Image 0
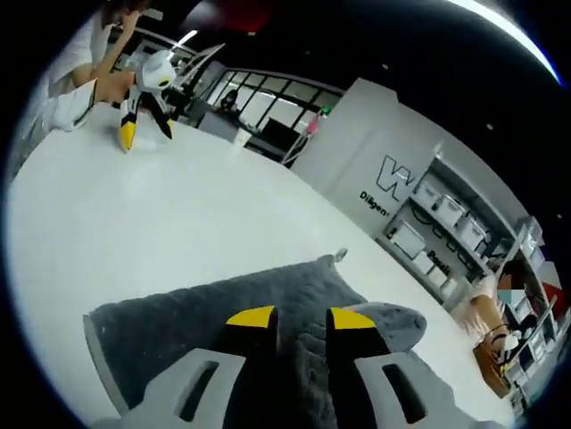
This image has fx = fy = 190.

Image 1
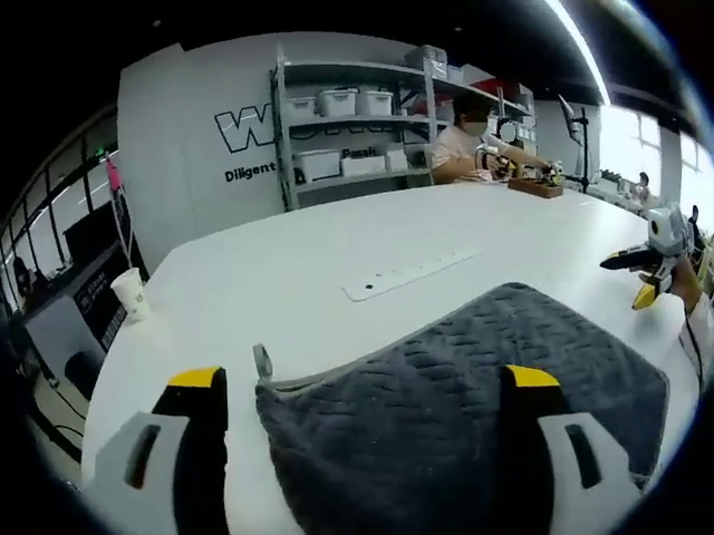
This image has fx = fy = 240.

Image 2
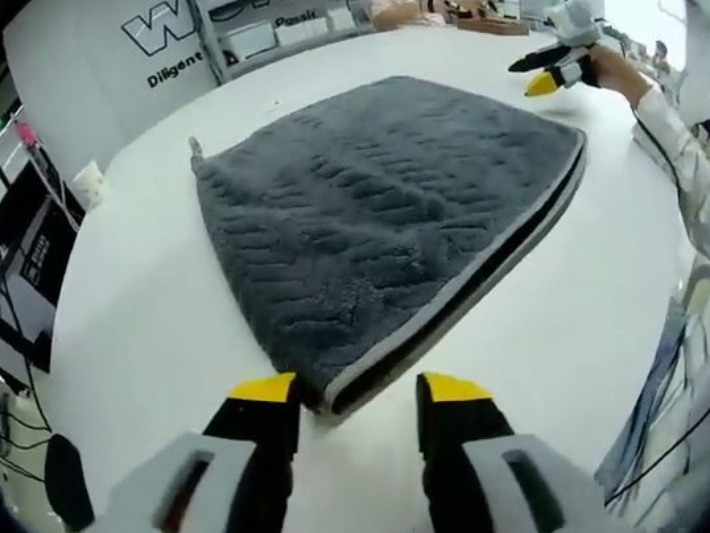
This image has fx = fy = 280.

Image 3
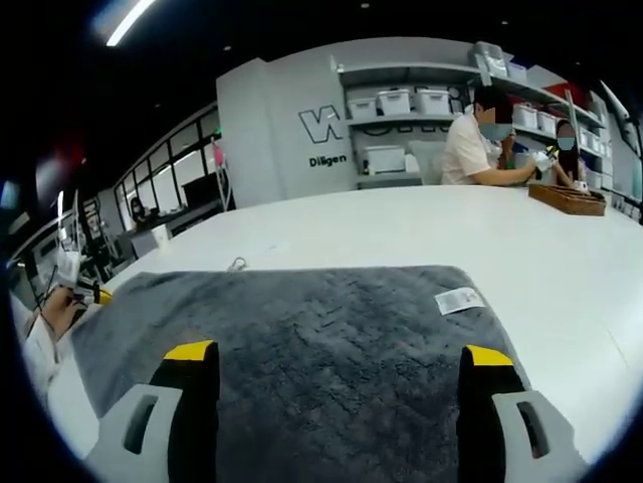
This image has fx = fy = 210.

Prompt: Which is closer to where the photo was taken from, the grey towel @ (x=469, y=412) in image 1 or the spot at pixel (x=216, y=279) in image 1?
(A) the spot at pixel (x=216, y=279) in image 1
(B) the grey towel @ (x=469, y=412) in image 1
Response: B

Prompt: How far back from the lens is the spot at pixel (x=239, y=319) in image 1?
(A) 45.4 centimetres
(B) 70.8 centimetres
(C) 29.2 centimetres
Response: C

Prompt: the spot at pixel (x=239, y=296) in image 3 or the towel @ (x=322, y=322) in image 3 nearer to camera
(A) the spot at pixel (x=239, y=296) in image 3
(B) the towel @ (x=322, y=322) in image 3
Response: B

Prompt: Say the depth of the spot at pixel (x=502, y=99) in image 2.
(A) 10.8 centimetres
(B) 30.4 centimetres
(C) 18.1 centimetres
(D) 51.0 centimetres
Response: B

